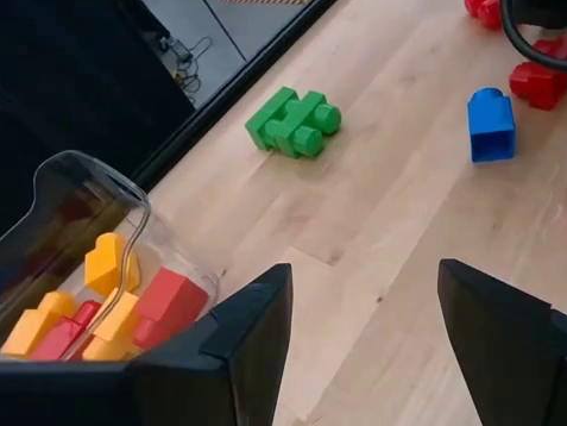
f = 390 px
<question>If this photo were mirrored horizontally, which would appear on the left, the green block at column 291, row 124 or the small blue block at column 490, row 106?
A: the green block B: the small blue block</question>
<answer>B</answer>
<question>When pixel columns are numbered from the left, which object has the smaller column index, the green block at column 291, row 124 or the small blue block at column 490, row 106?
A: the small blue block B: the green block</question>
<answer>B</answer>
